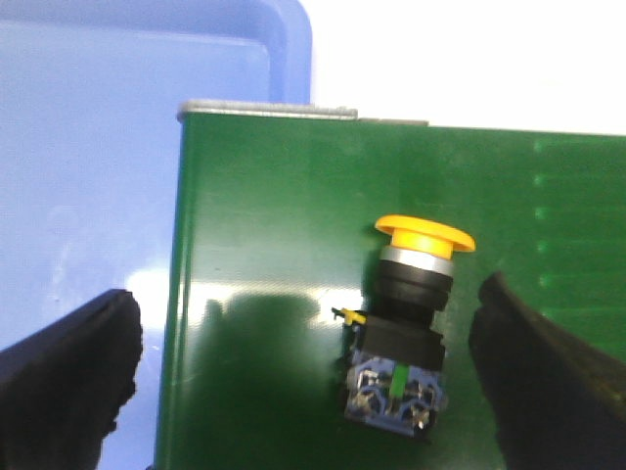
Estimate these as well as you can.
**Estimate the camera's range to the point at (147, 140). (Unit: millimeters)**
about 274 mm

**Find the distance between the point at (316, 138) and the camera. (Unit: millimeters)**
about 212 mm

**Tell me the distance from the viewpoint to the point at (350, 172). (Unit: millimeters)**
about 211 mm

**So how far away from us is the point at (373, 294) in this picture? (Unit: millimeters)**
about 200 mm

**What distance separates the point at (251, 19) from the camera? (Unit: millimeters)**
about 271 mm

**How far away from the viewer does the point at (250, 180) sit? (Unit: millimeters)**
about 208 mm

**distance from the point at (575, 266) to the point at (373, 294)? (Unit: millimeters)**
about 89 mm

